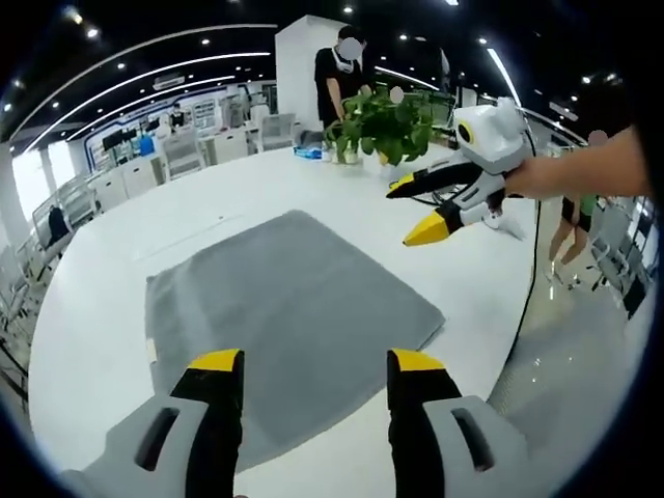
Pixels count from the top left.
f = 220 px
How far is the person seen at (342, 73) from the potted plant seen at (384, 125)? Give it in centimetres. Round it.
115 centimetres
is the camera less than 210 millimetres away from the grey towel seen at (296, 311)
no
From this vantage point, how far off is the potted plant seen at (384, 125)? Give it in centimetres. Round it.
56 centimetres
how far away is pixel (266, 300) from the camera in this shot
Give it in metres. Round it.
0.29 metres
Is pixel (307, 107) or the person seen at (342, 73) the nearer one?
the person seen at (342, 73)
